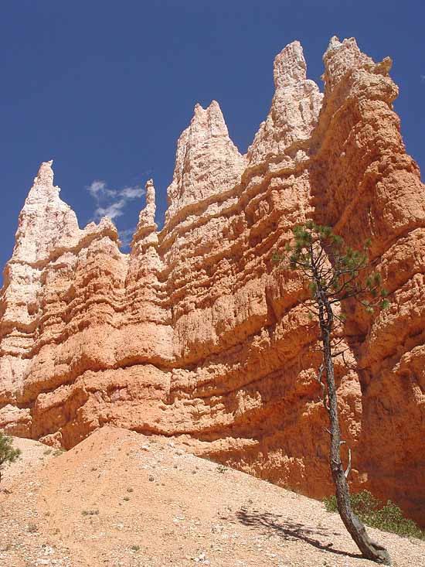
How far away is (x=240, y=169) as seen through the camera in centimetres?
3166

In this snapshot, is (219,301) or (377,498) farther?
(219,301)

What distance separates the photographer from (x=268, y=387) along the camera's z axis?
22.3 metres

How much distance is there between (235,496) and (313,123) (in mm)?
20234

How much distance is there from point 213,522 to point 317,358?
900cm

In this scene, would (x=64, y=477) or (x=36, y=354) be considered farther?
(x=36, y=354)

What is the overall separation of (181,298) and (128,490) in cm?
1497

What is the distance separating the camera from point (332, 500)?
16.1 m

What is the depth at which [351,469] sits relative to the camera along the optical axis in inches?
691

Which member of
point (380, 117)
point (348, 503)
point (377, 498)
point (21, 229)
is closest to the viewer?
point (348, 503)

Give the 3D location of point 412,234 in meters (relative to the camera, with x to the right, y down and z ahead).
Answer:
(7.26, -1.77, 18.44)

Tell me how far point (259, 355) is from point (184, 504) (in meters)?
9.87

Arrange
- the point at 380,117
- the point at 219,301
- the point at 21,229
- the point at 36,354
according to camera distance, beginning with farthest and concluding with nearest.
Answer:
the point at 21,229
the point at 36,354
the point at 219,301
the point at 380,117

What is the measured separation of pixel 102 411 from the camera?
2592cm

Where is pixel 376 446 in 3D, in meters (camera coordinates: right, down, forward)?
(5.58, 5.54, 17.25)

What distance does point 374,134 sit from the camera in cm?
2153

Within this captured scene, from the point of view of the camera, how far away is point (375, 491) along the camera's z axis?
16969 millimetres

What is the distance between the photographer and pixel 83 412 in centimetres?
2638

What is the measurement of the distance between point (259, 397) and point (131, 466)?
7.37 metres

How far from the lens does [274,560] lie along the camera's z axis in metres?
10.4

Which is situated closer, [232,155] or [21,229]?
[232,155]

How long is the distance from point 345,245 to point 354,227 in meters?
1.36

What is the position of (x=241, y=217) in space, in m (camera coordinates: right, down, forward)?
(1.60, -3.63, 28.03)
